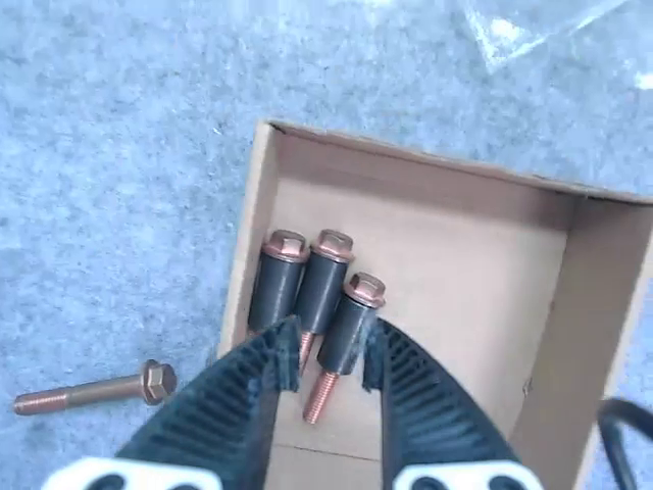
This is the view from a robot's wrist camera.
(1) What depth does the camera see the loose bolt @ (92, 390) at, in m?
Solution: 0.213 meters
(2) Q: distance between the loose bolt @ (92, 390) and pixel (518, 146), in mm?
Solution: 225 millimeters
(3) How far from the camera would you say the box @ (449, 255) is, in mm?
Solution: 217 millimeters
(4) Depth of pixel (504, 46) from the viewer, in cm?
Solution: 20.1 centimeters
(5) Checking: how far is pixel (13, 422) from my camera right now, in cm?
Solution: 22.3 centimeters
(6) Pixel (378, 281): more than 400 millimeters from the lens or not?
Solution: no
